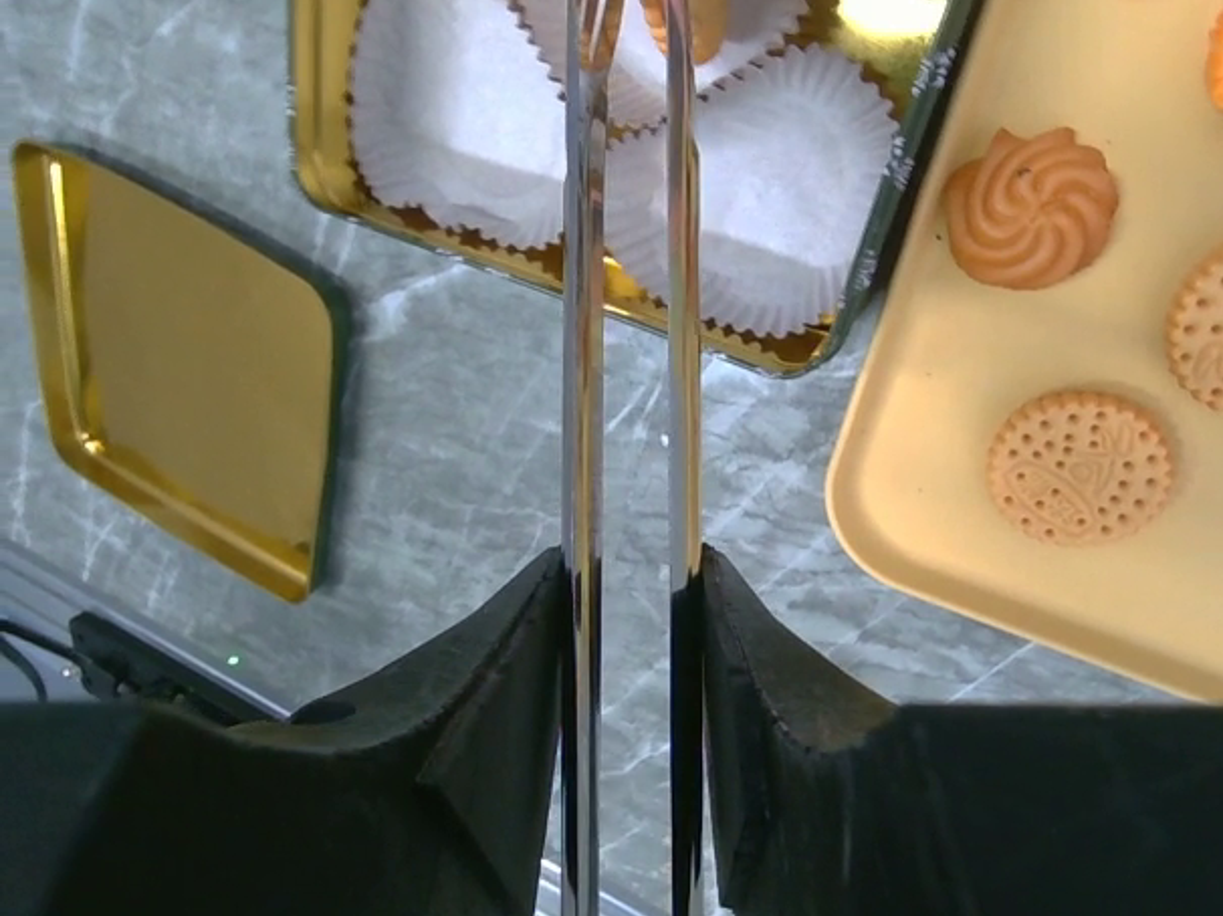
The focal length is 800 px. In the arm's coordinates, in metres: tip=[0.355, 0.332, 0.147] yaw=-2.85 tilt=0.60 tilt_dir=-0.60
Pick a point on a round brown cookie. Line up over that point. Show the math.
Round brown cookie: pixel (1078, 463)
Spot straight below the gripper: (806, 373)
Error right in the image ≈ 0.083 m
Error up in the image ≈ -0.012 m
Image right, in the arm's axes = (cos(yaw), sin(yaw)) = (cos(-2.85), sin(-2.85)) = (-0.958, -0.287)
Image up, in the arm's axes = (-sin(yaw), cos(yaw)) = (0.287, -0.958)
Move = error right · image right + error up · image up = 0.083 · (-0.958, -0.287) + (-0.012) · (0.287, -0.958) = (-0.083, -0.012) m
New position = tip + move = (0.355, 0.332) + (-0.083, -0.012) = (0.272, 0.320) m
Length of the move = √((-0.083)² + (-0.012)²) = 0.084 m
Lined up before moving (within 0.02 m)? 0.084 ≥ 0.02, so no
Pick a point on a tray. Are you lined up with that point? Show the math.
Tray: pixel (1181, 604)
Spot straight below the gripper: (806, 373)
Error right in the image ≈ 0.120 m
Error up in the image ≈ -0.058 m
Image right, in the arm's axes = (cos(yaw), sin(yaw)) = (cos(-2.85), sin(-2.85)) = (-0.958, -0.287)
Image up, in the arm's axes = (-sin(yaw), cos(yaw)) = (0.287, -0.958)
Move = error right · image right + error up · image up = 0.120 · (-0.958, -0.287) + (-0.058) · (0.287, -0.958) = (-0.132, 0.021) m
New position = tip + move = (0.355, 0.332) + (-0.132, 0.021) = (0.223, 0.353) m
Length of the move = √((-0.132)² + 0.021²) = 0.134 m
Lined up (within 0.02 m)? 0.134 ≥ 0.02, so no
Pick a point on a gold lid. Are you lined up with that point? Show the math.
Gold lid: pixel (190, 350)
Spot straight below the gripper: (806, 373)
Error right in the image ≈ -0.285 m
Error up in the image ≈ -0.022 m, ignoring height (the point only appears above the landing spot because of the viewpoint)
Image right, in the arm's axes = (cos(yaw), sin(yaw)) = (cos(-2.85), sin(-2.85)) = (-0.958, -0.287)
Image up, in the arm's axes = (-sin(yaw), cos(yaw)) = (0.287, -0.958)
Move = error right · image right + error up · image up = -0.285 · (-0.958, -0.287) + (-0.022) · (0.287, -0.958) = (0.267, 0.103) m
New position = tip + move = (0.355, 0.332) + (0.267, 0.103) = (0.622, 0.435) m
Length of the move = √(0.267² + 0.103²) = 0.286 m
Lined up (within 0.02 m)? 0.286 ≥ 0.02, so no
